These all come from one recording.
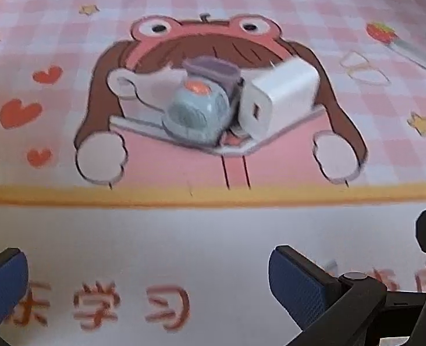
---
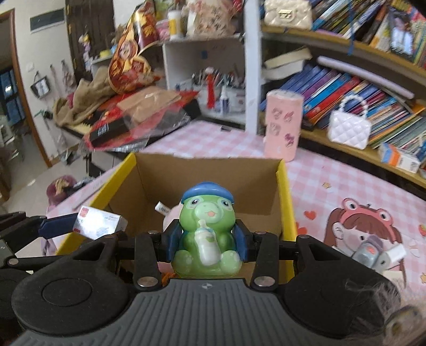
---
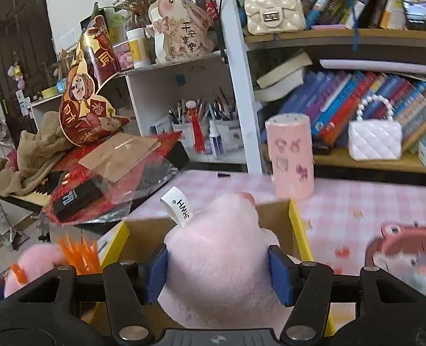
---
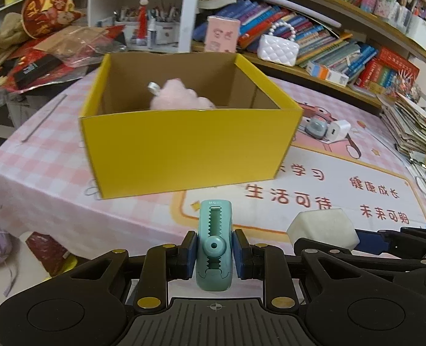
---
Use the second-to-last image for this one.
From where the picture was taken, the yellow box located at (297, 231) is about 312 mm away.
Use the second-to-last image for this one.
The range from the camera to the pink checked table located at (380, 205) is 489 mm.
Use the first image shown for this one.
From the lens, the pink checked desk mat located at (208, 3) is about 428 mm away.
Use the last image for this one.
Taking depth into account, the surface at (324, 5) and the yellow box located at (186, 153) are 762 mm apart.
